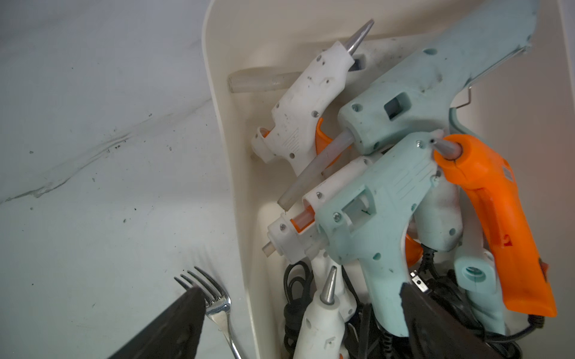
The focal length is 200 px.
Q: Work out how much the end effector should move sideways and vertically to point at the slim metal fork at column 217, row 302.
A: 3.0 in to the left, 3.9 in down
